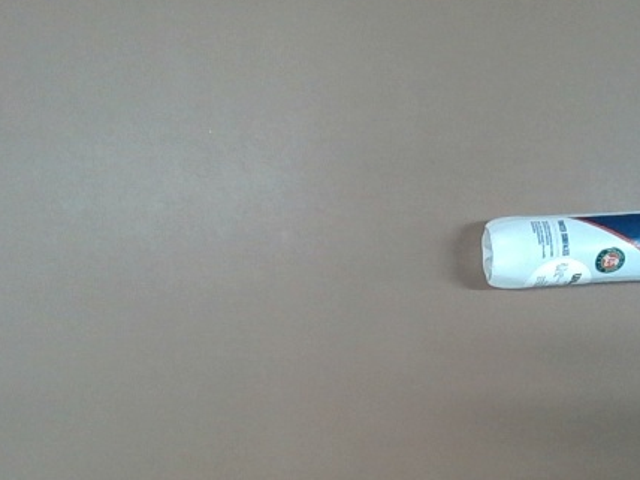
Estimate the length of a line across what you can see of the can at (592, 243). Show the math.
Physical size ≈ 6.8 cm
Edges: (591, 214), (595, 281)
Size in pixels = √((595 - 591)² + (281 - 214)²) = 67 px
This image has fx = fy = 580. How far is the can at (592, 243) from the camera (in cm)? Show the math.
Distance from the camera = focal length × physical size / size in pixels = 580 × 6.8 / 67 = 58.9 cm
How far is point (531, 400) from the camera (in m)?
0.672
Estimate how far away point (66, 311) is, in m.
0.654
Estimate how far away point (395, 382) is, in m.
0.668
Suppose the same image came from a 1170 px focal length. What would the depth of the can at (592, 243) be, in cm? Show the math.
Distance from the camera = focal length × physical size / size in pixels = 1170 × 6.8 / 67 = 118.7 cm
